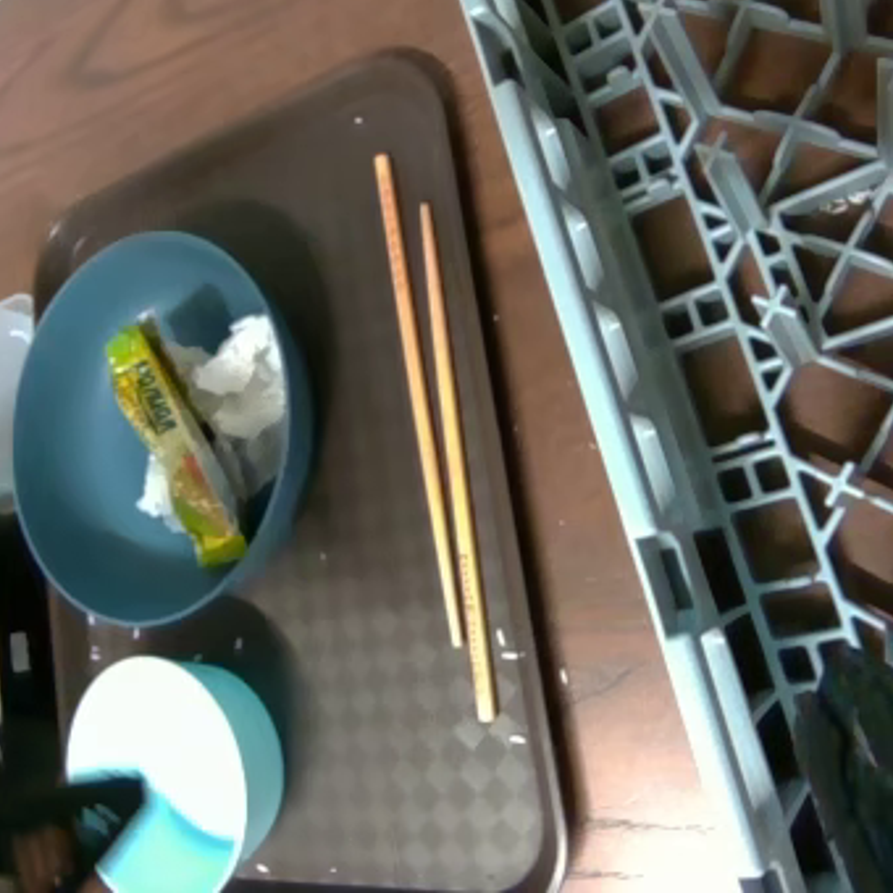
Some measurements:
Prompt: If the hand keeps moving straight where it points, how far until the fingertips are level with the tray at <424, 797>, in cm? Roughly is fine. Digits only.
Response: 21

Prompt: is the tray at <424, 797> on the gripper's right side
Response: yes

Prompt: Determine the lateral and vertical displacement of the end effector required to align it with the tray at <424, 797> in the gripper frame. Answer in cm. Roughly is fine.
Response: right by 2 and down by 24

